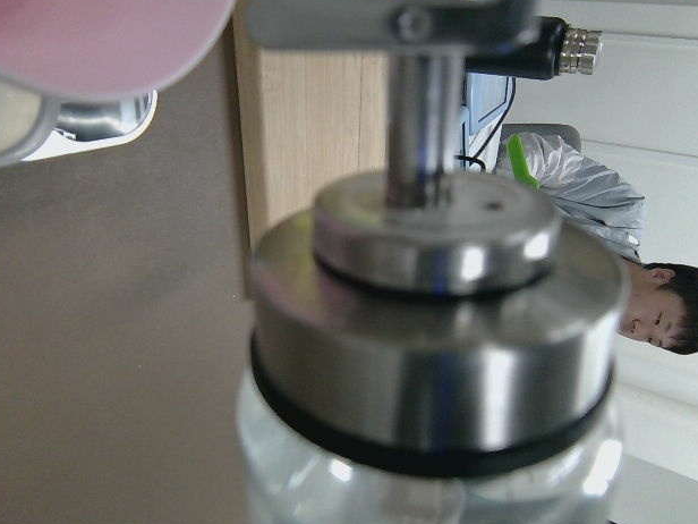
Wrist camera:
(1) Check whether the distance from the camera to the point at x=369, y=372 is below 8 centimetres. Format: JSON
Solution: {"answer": false}
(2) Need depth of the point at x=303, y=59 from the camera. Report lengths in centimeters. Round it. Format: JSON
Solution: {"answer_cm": 30}
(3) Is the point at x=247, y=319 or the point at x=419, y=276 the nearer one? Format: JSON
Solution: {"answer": "point at x=419, y=276"}
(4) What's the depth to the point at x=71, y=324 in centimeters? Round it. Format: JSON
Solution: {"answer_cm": 24}
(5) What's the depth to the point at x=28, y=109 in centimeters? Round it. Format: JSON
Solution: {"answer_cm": 16}
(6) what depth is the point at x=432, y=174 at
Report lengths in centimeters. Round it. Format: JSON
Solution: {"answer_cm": 17}
